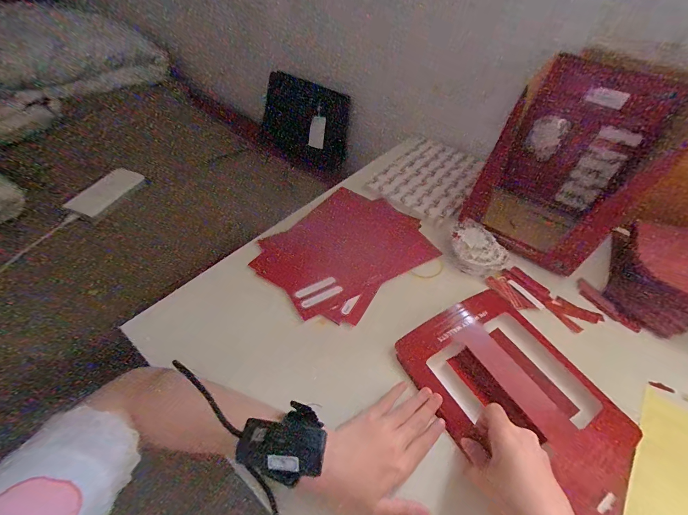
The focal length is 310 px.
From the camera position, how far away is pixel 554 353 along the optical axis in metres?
0.417

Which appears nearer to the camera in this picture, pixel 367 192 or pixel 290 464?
pixel 290 464

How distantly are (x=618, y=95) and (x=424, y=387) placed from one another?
0.574 meters

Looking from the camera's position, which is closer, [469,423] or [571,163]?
[469,423]

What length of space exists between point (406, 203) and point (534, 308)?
274mm

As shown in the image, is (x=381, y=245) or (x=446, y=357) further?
(x=381, y=245)

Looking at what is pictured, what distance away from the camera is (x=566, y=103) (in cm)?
55.7

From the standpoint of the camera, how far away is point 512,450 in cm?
28.1

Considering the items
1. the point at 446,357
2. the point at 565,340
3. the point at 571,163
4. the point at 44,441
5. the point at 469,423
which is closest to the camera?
the point at 44,441

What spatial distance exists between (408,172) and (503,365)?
1.376 ft

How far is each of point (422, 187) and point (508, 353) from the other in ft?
1.160

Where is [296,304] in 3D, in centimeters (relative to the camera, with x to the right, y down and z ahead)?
(-6.7, 6.7, 44.7)

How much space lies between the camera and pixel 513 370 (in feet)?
1.294

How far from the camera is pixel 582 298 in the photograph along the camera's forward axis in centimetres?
49.6

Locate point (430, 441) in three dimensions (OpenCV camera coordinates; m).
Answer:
(0.091, 0.195, 0.335)

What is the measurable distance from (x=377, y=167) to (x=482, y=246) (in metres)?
0.282

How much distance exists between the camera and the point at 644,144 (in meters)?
0.522

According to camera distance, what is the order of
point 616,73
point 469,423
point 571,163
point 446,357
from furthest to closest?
point 571,163
point 616,73
point 446,357
point 469,423

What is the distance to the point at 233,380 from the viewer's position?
14.81 inches

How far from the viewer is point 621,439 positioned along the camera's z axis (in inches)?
13.82

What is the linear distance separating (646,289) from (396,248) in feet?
1.291

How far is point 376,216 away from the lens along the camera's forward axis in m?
0.571

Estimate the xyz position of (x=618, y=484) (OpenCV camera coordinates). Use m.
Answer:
(0.288, 0.239, 0.330)
